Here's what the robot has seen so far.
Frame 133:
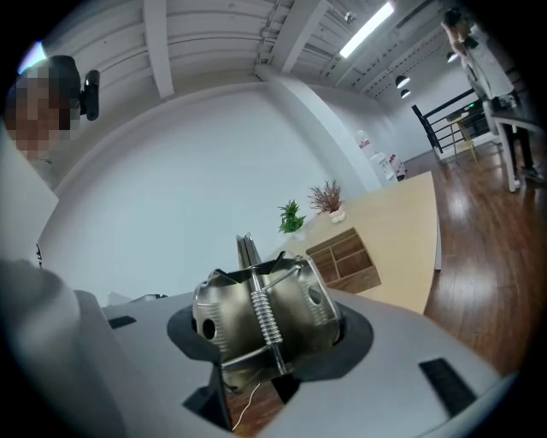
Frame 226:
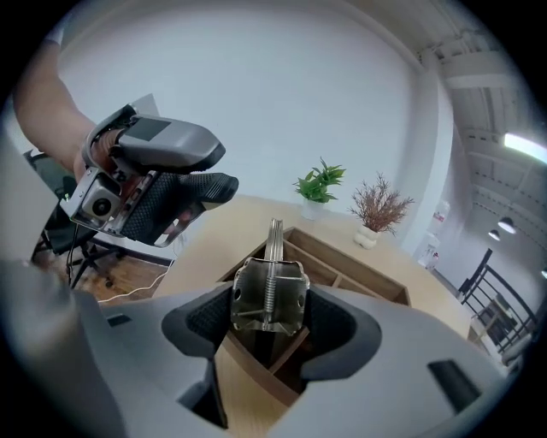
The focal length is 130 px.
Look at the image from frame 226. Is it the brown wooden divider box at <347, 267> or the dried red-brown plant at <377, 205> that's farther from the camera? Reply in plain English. The dried red-brown plant, I'd say.
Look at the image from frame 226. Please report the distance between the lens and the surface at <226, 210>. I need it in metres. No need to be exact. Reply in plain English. It's roughly 0.54 meters from the lens.
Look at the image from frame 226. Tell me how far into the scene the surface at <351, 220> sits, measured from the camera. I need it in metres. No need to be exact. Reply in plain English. 0.76 meters.
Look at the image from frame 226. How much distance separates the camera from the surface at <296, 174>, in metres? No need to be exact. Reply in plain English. Approximately 0.79 meters.
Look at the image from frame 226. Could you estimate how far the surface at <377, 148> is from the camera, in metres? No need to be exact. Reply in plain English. Around 0.75 meters.
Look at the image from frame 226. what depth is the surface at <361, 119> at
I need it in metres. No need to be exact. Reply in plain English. About 0.66 meters from the camera.
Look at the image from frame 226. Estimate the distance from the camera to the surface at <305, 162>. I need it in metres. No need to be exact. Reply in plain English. Approximately 0.76 meters.
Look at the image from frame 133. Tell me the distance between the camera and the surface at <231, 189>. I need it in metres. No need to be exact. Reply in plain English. Roughly 1.05 meters from the viewpoint.
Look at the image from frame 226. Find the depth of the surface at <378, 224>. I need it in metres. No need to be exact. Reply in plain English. About 0.41 meters from the camera.
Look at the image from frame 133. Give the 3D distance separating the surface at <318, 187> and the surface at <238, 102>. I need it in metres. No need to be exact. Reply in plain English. It comes to 1.41 meters.
